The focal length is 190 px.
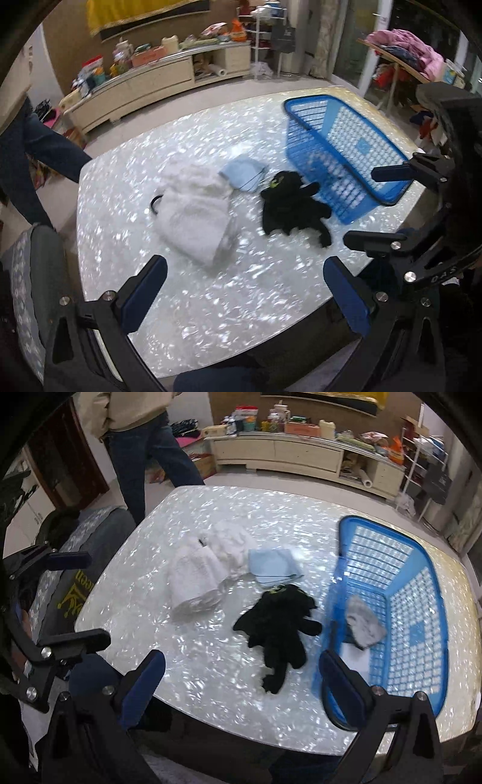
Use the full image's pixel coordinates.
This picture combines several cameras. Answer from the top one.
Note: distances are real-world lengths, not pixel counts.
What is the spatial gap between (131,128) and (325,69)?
218.5cm

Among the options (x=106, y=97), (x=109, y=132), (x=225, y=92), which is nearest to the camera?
(x=106, y=97)

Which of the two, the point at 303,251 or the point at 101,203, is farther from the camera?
the point at 101,203

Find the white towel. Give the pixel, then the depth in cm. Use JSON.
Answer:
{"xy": [196, 217], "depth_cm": 29.6}

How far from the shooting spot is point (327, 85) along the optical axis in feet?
5.501

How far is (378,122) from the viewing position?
21.32 inches

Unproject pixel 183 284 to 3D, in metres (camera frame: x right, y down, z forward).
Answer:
(-0.098, 0.137, 0.271)

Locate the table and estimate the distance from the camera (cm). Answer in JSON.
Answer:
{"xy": [211, 301], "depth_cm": 25.9}

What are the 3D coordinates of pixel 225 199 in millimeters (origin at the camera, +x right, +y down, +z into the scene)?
(-31, -2, 317)

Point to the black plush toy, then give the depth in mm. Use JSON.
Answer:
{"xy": [289, 205], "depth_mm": 308}

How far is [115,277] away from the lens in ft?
0.870

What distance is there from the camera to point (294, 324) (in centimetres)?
23.9

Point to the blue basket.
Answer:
(346, 157)

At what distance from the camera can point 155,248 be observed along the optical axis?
302mm

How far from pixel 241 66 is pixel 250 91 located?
35.0 centimetres

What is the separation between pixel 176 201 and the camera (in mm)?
300

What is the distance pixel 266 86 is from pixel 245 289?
1.779 m

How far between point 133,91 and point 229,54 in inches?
35.73

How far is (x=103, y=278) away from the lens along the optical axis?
0.260 meters

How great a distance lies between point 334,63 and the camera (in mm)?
1543

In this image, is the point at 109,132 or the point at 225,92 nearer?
the point at 109,132
